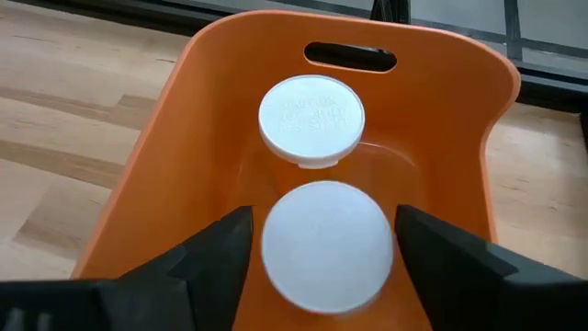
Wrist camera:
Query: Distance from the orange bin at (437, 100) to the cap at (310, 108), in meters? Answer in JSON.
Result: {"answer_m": 0.07}
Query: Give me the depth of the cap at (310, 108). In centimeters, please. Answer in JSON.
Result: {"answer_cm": 15}
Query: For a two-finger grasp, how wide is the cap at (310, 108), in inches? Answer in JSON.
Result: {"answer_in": 2}
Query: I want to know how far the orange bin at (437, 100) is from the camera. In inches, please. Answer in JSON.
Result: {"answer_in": 7}
